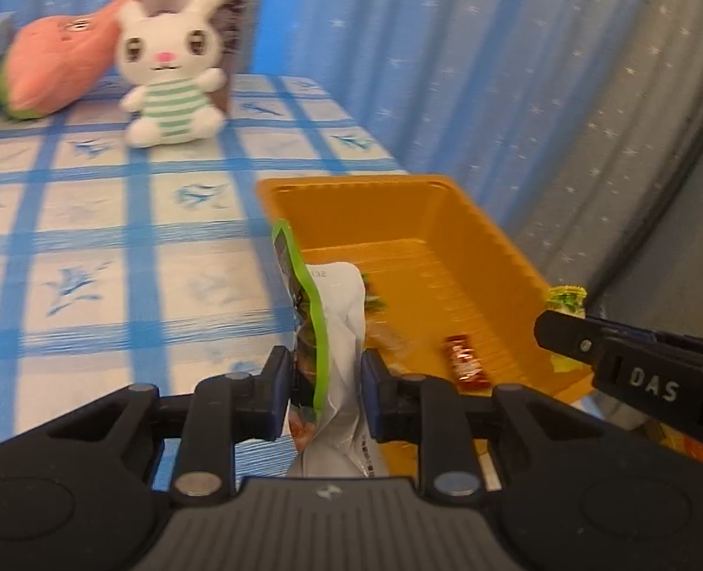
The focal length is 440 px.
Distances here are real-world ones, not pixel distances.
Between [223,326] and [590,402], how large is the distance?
331 millimetres

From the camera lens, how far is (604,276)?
46.22 inches

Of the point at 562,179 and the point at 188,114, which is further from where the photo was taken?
the point at 562,179

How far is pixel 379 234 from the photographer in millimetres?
440

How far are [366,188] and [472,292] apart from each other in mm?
142

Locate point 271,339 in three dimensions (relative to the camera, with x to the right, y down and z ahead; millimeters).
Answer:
(-60, 41, 331)

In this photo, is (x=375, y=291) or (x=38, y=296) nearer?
(x=38, y=296)

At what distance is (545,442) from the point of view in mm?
72

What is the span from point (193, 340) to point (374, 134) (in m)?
0.662

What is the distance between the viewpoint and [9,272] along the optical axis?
29.0 centimetres

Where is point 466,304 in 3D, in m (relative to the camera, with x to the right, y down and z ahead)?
(0.110, 0.019, 0.414)

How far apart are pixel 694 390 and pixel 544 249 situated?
1208 millimetres

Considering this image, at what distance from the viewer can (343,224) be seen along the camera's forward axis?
0.413 m

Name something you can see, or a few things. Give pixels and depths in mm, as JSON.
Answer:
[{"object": "orange tray", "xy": [483, 242], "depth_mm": 406}, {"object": "pink plush", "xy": [55, 59], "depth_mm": 397}, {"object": "white plush rabbit", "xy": [169, 66], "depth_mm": 407}, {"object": "small red-brown bar", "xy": [466, 363], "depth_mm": 339}]

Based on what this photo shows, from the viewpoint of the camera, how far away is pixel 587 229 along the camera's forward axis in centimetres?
111.3

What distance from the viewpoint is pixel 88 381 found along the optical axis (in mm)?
260

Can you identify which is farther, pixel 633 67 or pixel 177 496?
pixel 633 67

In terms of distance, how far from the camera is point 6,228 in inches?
12.45
